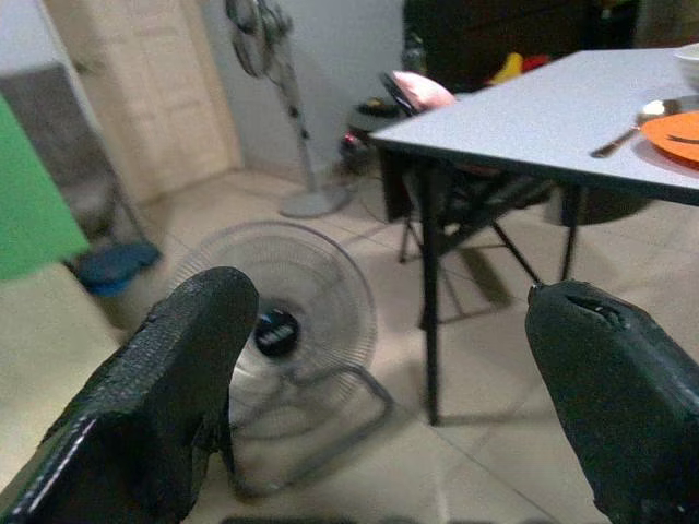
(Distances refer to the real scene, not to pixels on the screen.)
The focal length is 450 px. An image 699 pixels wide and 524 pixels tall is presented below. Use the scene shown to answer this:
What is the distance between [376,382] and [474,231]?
0.490m

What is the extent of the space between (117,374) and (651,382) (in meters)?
0.074

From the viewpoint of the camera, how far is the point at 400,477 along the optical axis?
91.4cm

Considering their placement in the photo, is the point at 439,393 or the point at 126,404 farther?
the point at 439,393

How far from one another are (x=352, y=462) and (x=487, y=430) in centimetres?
30.0

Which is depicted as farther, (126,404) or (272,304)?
(272,304)

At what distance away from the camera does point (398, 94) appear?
43.74 inches

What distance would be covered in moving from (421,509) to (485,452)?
177mm

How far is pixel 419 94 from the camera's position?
1106 mm

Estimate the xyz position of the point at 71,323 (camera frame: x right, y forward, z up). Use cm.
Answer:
(-27.6, 43.5, -5.9)

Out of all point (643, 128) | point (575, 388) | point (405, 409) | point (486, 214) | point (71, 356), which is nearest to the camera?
point (575, 388)

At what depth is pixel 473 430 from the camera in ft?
3.168

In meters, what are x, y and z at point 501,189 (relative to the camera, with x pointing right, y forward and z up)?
(0.290, 0.870, 0.144)

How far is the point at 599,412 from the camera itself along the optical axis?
0.074m

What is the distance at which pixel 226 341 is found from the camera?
8.6cm

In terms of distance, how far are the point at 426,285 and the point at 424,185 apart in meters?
0.198

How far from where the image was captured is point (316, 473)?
95.9 centimetres

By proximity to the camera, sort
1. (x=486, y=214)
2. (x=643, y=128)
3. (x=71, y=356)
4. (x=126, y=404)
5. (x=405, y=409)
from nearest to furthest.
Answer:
(x=126, y=404) < (x=71, y=356) < (x=643, y=128) < (x=486, y=214) < (x=405, y=409)

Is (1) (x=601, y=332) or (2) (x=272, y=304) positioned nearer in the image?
(1) (x=601, y=332)

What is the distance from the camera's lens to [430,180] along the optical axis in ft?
2.358

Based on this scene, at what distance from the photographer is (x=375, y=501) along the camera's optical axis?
0.883 metres

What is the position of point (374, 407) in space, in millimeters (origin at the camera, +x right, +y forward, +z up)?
(50, 1076, -349)

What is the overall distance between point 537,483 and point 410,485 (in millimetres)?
245
